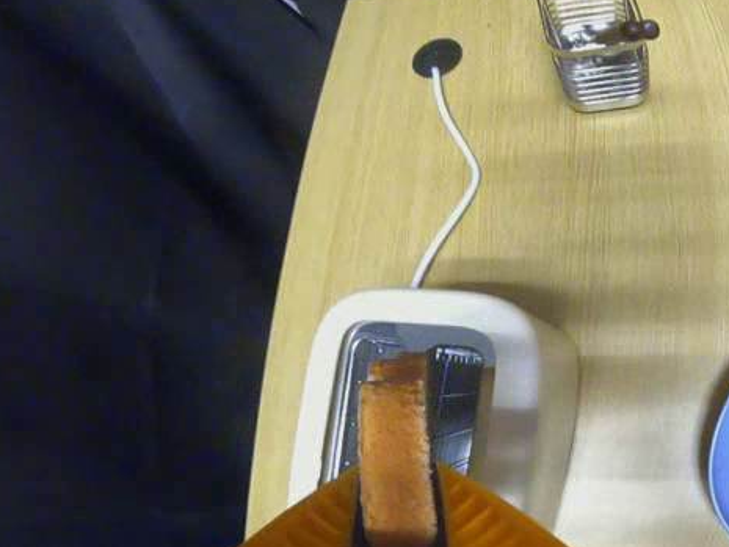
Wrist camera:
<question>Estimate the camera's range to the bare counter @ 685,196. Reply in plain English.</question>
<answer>Roughly 13.2 in from the viewpoint.</answer>
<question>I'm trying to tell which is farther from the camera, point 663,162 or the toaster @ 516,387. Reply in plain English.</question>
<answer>Point 663,162 sits farther back.</answer>
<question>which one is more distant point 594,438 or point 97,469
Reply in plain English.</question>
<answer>Point 97,469 sits farther back.</answer>
